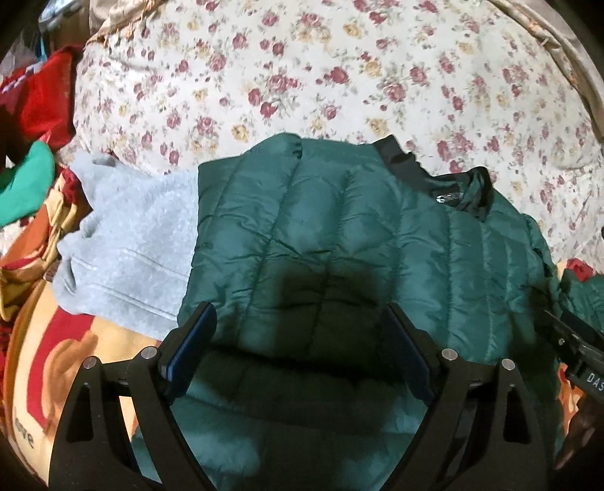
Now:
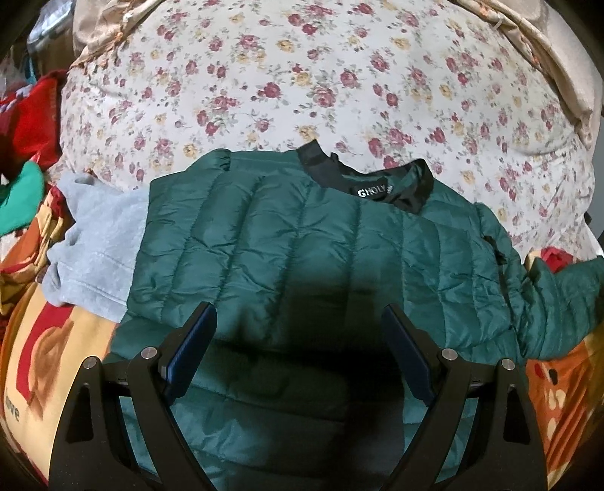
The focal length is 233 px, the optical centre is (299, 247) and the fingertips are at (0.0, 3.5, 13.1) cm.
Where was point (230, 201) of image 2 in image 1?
[320, 199]
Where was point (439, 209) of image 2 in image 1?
[500, 220]
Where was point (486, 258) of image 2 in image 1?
[537, 271]
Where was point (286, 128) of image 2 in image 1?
[356, 119]
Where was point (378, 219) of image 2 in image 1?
[463, 229]
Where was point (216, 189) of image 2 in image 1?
[297, 182]
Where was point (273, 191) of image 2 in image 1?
[367, 191]
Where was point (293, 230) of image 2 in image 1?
[393, 238]
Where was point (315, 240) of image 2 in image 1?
[417, 249]
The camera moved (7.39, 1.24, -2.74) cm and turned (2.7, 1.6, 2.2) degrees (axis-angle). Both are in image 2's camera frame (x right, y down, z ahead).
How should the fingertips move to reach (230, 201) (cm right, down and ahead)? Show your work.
In image 1: (320, 199)
Lens distortion: small
With the camera's turn undone = (320, 199) rotated by (-2.7, -1.6, -2.2) degrees = (312, 210)
Shift in x = 312 − 230 = 82 px
Pixels from centre = 312 − 299 = 13 px
Depth = (focal length × move right − pixels from centre × move ahead) ÷ shift = (233 × 7.39 − 13 × (-2.74)) ÷ 82 = (1721.87 − (-35.62)) ÷ 82 = 1757.49 ÷ 82 = 21.4 cm
Right of the camera ≈ -6.6 cm
Down from the camera ≈ -4.4 cm
Offset = (right, down, depth) − fingertips = (-6.6, -4.4, 21.4) − (0.0, 3.5, 13.1) = (-6.6, -7.9, 8.3) cm
Between the fingers? no
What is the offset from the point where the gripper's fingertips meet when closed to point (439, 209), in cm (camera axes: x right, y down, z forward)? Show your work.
In image 1: (500, 220)
Lens distortion: too large to triangulate
Estimated depth ≈ 24.8 cm
Right of the camera ≈ 17.4 cm
Down from the camera ≈ -4.7 cm
Offset = (right, down, depth) − fingertips = (17.4, -4.7, 24.8) − (0.0, 3.5, 13.1) = (17.4, -8.2, 11.7) cm
Between the fingers? no
